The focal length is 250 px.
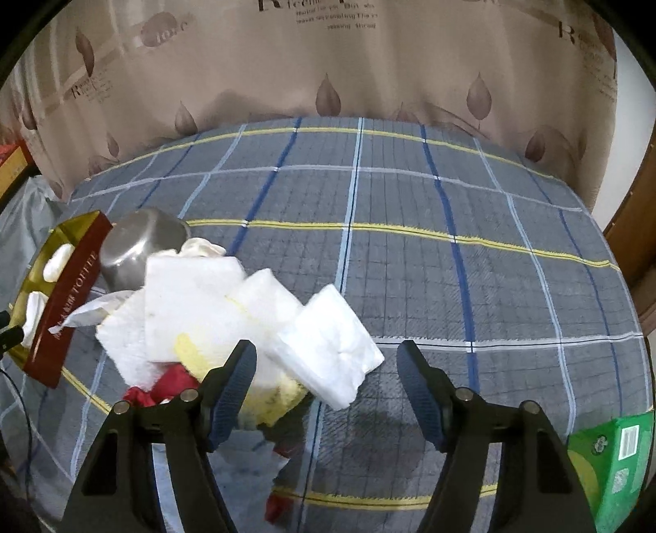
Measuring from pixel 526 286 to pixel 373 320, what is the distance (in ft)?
0.52

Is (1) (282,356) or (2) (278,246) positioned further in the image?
(2) (278,246)

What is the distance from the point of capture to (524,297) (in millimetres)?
179

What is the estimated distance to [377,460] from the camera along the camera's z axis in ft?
0.40

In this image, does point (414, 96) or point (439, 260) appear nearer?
point (439, 260)

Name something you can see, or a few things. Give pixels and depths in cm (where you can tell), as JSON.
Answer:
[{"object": "green box", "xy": [611, 463]}, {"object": "white sponge", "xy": [189, 312], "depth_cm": 13.7}]

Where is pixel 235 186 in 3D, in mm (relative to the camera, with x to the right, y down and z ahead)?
(-116, -117, 291)

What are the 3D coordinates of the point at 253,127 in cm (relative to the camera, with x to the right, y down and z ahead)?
(-13.1, -26.9, 37.7)

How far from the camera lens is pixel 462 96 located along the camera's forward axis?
0.30m

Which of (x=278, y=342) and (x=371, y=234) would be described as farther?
(x=371, y=234)

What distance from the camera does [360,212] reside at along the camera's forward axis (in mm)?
246

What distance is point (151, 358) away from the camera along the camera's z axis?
116mm

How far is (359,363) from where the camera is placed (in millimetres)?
141

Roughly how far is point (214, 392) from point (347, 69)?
0.44 metres

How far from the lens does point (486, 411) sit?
0.202 feet

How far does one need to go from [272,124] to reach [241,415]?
1.417 ft

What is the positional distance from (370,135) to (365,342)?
330 mm

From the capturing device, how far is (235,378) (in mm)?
85
